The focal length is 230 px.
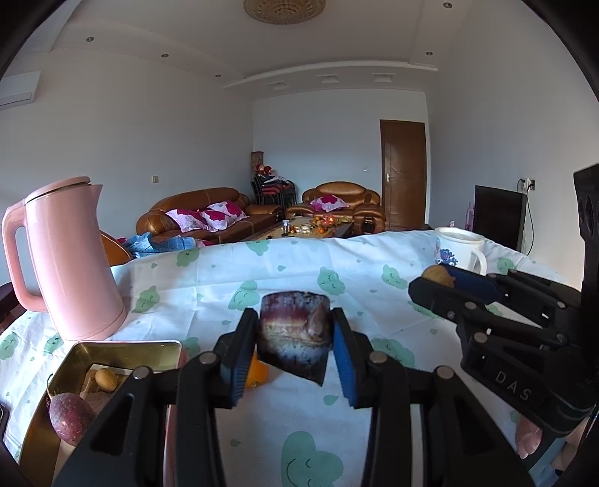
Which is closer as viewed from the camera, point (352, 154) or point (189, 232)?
point (189, 232)

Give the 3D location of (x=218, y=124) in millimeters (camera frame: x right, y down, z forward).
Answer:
(-1286, -2275, 3343)

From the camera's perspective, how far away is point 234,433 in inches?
5.50

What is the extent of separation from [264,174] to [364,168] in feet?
6.25

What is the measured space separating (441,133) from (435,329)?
394.0 cm

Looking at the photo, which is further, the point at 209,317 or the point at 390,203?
the point at 390,203

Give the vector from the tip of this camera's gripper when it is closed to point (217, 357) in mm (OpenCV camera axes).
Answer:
(-28, 3, -54)

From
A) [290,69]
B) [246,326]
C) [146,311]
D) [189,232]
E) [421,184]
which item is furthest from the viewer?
[421,184]

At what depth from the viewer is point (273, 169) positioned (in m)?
4.46

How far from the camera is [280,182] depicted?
13.372 ft

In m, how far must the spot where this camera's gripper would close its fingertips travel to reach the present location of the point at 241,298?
0.23

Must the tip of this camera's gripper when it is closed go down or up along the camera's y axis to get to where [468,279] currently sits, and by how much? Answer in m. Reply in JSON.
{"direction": "up", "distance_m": 0.019}

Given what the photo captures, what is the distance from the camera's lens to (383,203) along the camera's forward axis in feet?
13.19

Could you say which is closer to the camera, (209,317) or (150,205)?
(209,317)

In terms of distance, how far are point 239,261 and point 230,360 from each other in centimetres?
32.6

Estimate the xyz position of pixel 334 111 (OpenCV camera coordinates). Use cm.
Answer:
(80.1, -279.0, 372.0)

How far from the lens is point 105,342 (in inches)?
6.61

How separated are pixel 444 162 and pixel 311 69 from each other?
2.61 m

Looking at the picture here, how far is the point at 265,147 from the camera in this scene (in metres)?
4.36

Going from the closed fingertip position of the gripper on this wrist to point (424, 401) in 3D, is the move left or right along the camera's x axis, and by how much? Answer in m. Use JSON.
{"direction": "right", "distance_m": 0.047}

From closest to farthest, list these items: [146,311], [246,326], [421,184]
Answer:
[246,326], [146,311], [421,184]

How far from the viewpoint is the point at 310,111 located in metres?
3.85

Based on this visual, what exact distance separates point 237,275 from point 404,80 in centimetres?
442.3

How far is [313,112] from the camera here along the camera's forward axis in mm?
3853

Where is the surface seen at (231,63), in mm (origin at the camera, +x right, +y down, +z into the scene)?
(-942, -2956, 2499)

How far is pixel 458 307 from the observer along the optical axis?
98 millimetres

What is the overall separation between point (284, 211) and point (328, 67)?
8.487 feet
